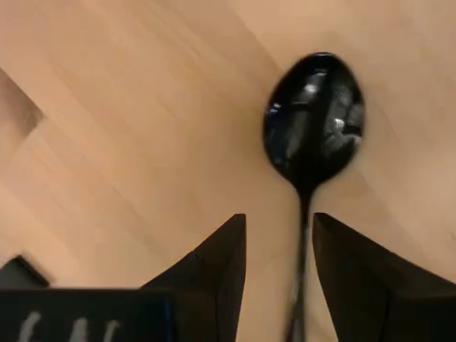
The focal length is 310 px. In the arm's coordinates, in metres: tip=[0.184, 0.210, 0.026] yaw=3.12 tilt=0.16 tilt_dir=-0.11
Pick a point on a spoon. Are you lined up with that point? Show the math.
Spoon: at (313, 117)
Spot straight below the gripper: (282, 193)
Offset right in the picture: about 0.011 m
Offset up in the picture: about 0.035 m
Picture right, in the arm's axes = (cos(yaw), sin(yaw)) = (cos(3.12), sin(3.12)) = (-1.000, 0.022)
Picture up, in the arm's axes = (-sin(yaw), cos(yaw)) = (-0.022, -1.000)
Move = offset right * picture right + offset up * picture up = 0.011 * (-1.000, 0.022) + 0.035 * (-0.022, -1.000) = (-0.012, -0.035) m
Target = tip + move = (0.184, 0.210) + (-0.012, -0.035) = (0.172, 0.175) m
Length of the move = sqrt((-0.012)^2 + (-0.035)^2) = 0.037 m
Lined up (within 0.02 m)? 0.037 >= 0.02, so no
